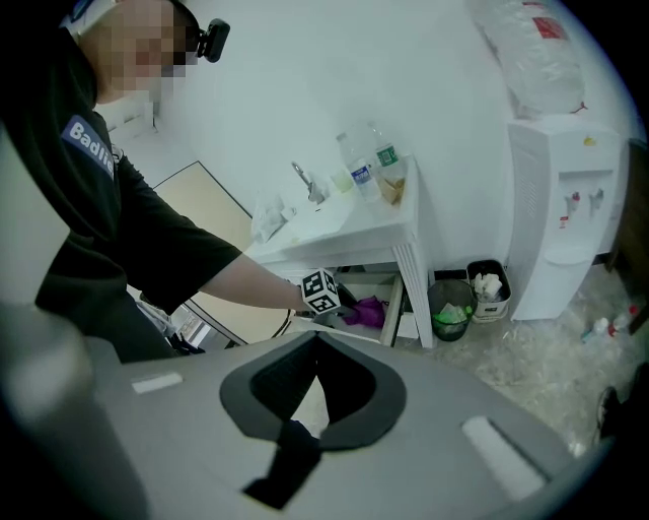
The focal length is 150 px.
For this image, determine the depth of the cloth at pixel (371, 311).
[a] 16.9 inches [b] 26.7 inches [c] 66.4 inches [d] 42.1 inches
[a] 16.9 inches
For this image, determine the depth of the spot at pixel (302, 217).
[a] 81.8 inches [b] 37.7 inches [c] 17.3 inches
[b] 37.7 inches
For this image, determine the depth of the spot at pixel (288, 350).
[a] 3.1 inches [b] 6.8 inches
[a] 3.1 inches
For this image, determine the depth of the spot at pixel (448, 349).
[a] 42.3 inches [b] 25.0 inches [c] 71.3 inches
[b] 25.0 inches
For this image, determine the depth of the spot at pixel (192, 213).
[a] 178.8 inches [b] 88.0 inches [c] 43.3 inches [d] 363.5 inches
[c] 43.3 inches
